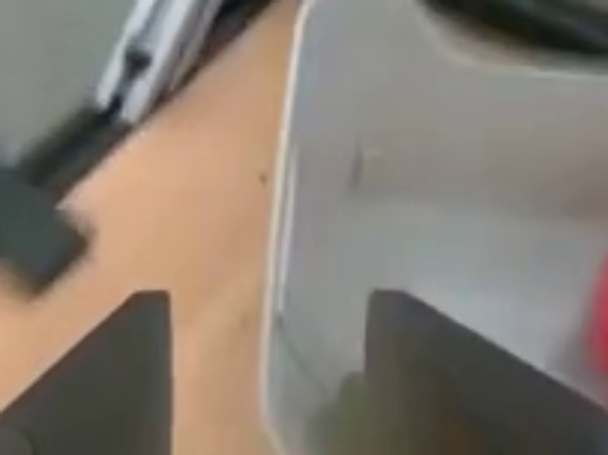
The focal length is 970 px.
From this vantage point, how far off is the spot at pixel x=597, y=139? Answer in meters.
0.280 m
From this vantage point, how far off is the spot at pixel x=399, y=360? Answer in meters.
0.095 m
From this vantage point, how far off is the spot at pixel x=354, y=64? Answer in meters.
0.259 m
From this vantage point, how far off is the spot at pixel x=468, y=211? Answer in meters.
0.299 m
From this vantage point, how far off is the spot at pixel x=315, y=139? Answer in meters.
0.272 m
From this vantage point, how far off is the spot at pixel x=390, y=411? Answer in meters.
0.098 m
